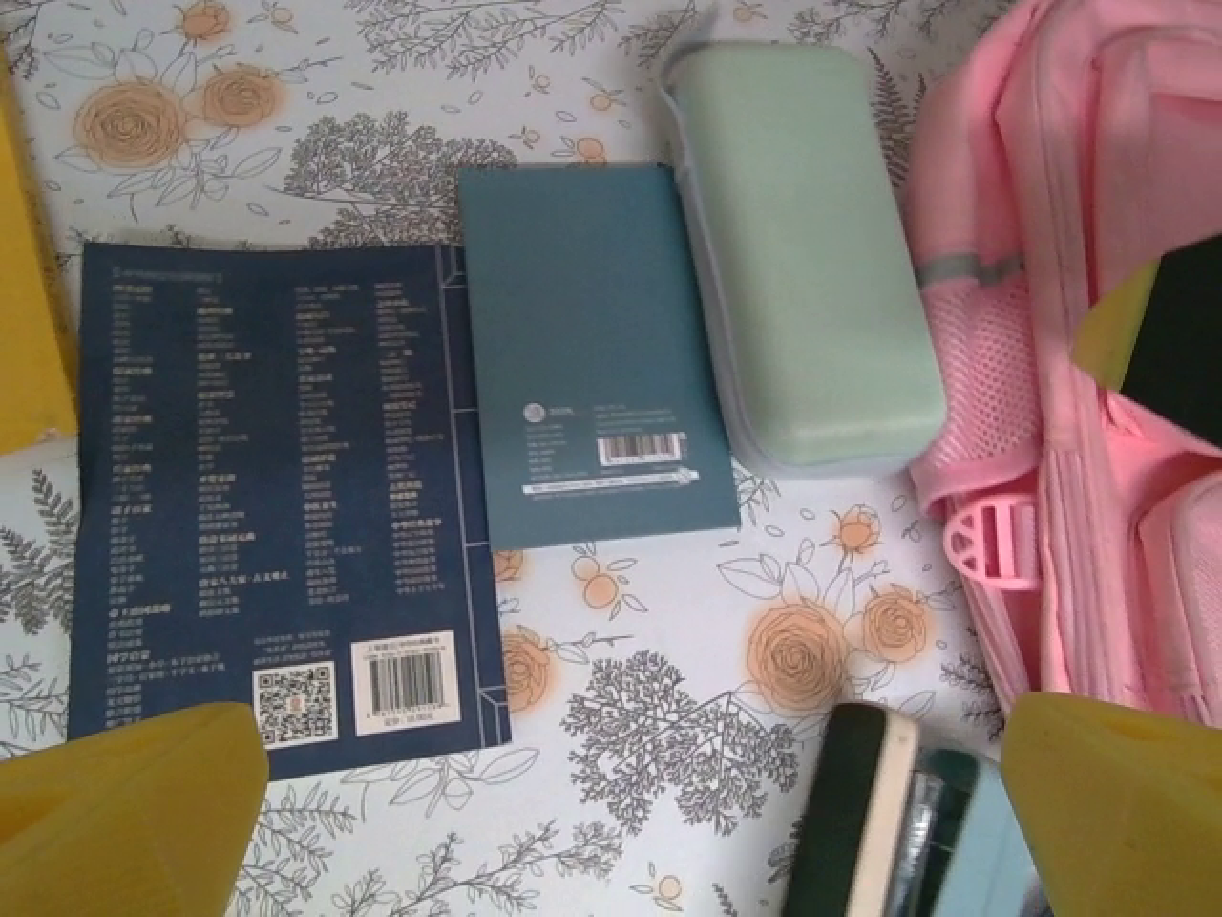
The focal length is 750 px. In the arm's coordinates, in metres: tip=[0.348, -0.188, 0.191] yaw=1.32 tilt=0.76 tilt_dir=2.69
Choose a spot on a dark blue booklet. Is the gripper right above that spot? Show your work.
Dark blue booklet: at (277, 495)
Spot straight below the gripper: (537, 700)
Offset right in the image ≈ -0.091 m
Offset up in the image ≈ 0.068 m
Image right, in the arm's axes = (cos(yaw), sin(yaw)) = (cos(1.32), sin(1.32)) = (0.248, 0.969)
Image up, in the arm's axes = (-sin(yaw), cos(yaw)) = (-0.969, 0.248)
Move = offset right * image right + offset up * image up = -0.091 * (0.248, 0.969) + 0.068 * (-0.969, 0.248) = (-0.088, -0.071) m
Target = tip + move = (0.348, -0.188) + (-0.088, -0.071) = (0.260, -0.259) m
Distance to move = sqrt((-0.088)^2 + (-0.071)^2) = 0.113 m
Lined up (within 0.02 m)? 0.113 >= 0.02, so no
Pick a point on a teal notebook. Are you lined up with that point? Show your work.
Teal notebook: at (600, 352)
Spot straight below the gripper: (537, 700)
Offset right in the image ≈ 0.020 m
Offset up in the image ≈ 0.125 m
Image right, in the arm's axes = (cos(yaw), sin(yaw)) = (cos(1.32), sin(1.32)) = (0.248, 0.969)
Image up, in the arm's axes = (-sin(yaw), cos(yaw)) = (-0.969, 0.248)
Move = offset right * image right + offset up * image up = 0.020 * (0.248, 0.969) + 0.125 * (-0.969, 0.248) = (-0.116, 0.050) m
Target = tip + move = (0.348, -0.188) + (-0.116, 0.050) = (0.232, -0.138) m
Distance to move = sqrt((-0.116)^2 + 0.050^2) = 0.126 m
Lined up (within 0.02 m)? 0.126 >= 0.02, so no
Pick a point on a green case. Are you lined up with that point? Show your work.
Green case: at (812, 251)
Spot straight below the gripper: (537, 700)
Offset right in the image ≈ 0.090 m
Offset up in the image ≈ 0.151 m
Image right, in the arm's axes = (cos(yaw), sin(yaw)) = (cos(1.32), sin(1.32)) = (0.248, 0.969)
Image up, in the arm's axes = (-sin(yaw), cos(yaw)) = (-0.969, 0.248)
Move = offset right * image right + offset up * image up = 0.090 * (0.248, 0.969) + 0.151 * (-0.969, 0.248) = (-0.124, 0.125) m
Target = tip + move = (0.348, -0.188) + (-0.124, 0.125) = (0.224, -0.063) m
Distance to move = sqrt((-0.124)^2 + 0.125^2) = 0.176 m
Lined up (within 0.02 m)? 0.176 >= 0.02, so no
